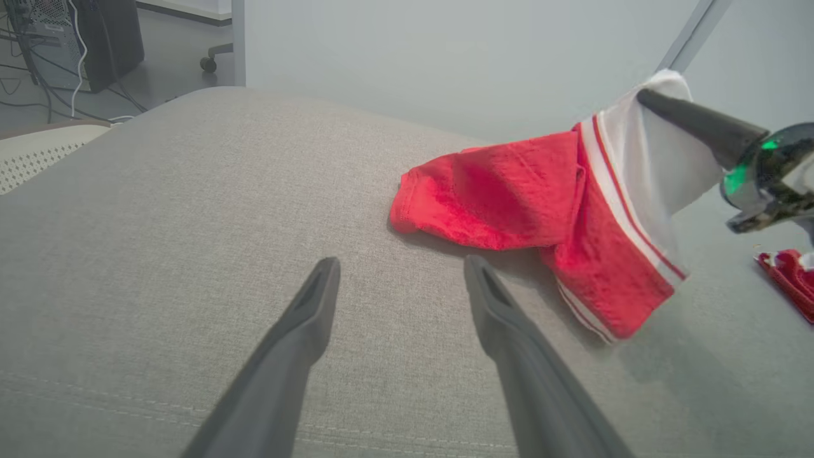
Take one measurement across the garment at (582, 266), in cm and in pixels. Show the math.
True size ≈ 16.5 cm
Opposite edges: (533, 138), (611, 341)
Apparent size = √((611 − 533)² + (341 − 138)²) = 217 px
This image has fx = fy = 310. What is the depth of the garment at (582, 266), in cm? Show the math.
Depth = focal length × true size ÷ apparent size = 310 × 16.5 ÷ 217 = 23.6 cm
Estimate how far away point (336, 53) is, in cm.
71.9
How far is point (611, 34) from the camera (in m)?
0.673
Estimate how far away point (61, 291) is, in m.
0.177
